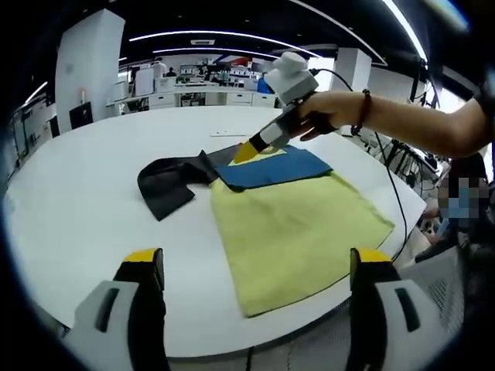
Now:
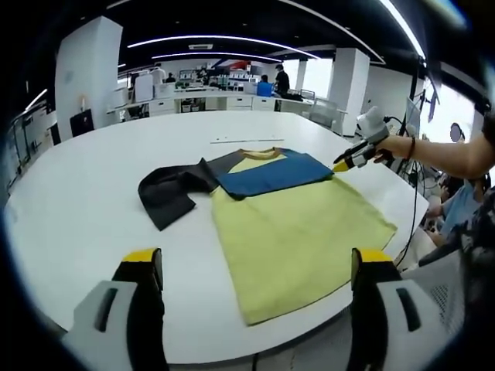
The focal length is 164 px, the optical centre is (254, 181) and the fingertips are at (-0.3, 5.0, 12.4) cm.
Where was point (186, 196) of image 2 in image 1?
[185, 187]
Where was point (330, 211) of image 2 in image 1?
[328, 206]
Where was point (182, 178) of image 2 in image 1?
[181, 169]
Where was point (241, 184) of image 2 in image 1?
[241, 176]
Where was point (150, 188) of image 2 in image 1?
[149, 179]
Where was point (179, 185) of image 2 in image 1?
[178, 176]
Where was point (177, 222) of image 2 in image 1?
[176, 212]
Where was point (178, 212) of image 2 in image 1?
[177, 203]
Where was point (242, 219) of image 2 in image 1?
[241, 210]
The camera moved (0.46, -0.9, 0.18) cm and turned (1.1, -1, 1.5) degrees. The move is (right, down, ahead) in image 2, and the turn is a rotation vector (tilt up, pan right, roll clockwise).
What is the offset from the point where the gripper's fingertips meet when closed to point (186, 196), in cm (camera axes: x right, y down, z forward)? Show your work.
Match in image 1: (185, 187)
Lens distortion: small
Without the rotation = (185, 187) rotated by (-1.1, 1, -1.5) degrees = (188, 192)
Shift in y = 192 - 196 = -4 px, too small to triangulate
Depth ≈ 31.0 cm
Right of the camera ≈ -14.0 cm
Down from the camera ≈ 3.0 cm
Offset = (right, down, depth) - fingertips = (-14.0, 3.0, 31.0) - (-0.3, 5.0, 12.4) = (-13.7, -2.0, 18.6) cm
Would the fingertips close on that exact spot? no
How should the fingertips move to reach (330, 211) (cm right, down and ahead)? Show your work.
Match in image 1: (328, 206)
Lens distortion: small
Without the rotation = (328, 206) rotated by (-1.1, 1, -1.5) degrees = (332, 207)
Shift in y = 207 - 211 = -4 px, too small to triangulate
Depth ≈ 32.1 cm
Right of the camera ≈ 16.3 cm
Down from the camera ≈ 6.4 cm
Offset = (right, down, depth) - fingertips = (16.3, 6.4, 32.1) - (-0.3, 5.0, 12.4) = (16.6, 1.4, 19.7) cm
Would the fingertips close on that exact spot? no
